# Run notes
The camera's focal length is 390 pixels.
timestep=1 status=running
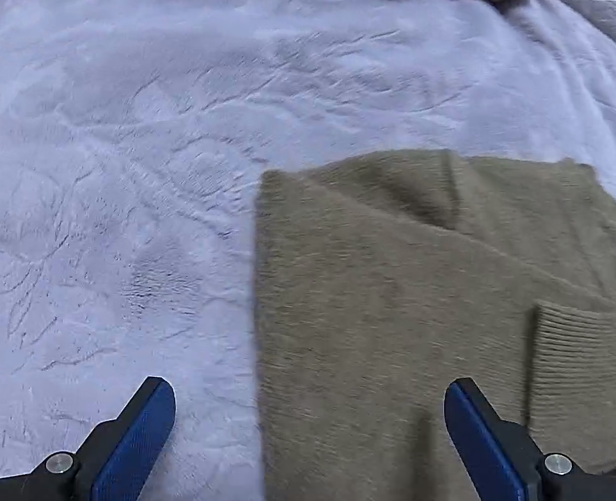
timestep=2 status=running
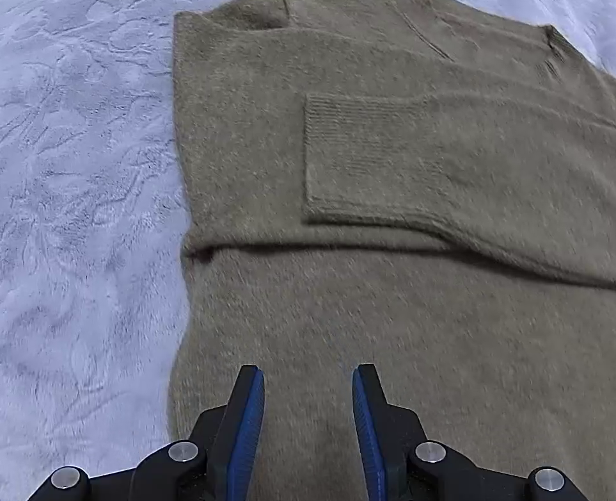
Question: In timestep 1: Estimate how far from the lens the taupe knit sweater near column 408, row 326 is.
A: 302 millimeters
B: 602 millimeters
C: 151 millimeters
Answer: C: 151 millimeters

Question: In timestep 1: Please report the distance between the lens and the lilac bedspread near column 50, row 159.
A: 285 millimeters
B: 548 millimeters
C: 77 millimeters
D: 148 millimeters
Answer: D: 148 millimeters

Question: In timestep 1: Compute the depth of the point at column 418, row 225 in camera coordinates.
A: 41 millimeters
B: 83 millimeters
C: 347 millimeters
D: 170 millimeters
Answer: D: 170 millimeters

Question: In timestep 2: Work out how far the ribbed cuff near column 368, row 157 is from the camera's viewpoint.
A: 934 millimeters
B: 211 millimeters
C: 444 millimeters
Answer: B: 211 millimeters

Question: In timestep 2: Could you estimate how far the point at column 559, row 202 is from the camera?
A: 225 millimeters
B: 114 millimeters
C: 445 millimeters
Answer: A: 225 millimeters

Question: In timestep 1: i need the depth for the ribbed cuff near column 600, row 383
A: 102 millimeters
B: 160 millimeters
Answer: B: 160 millimeters

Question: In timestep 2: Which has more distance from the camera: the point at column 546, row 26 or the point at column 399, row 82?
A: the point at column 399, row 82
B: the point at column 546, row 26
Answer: B: the point at column 546, row 26

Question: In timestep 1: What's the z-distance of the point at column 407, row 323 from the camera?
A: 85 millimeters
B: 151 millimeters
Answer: B: 151 millimeters

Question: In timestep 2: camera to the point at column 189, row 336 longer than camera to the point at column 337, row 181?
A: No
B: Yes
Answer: A: No

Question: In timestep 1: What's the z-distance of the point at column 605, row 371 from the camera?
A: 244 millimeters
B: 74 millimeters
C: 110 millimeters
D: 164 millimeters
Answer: D: 164 millimeters

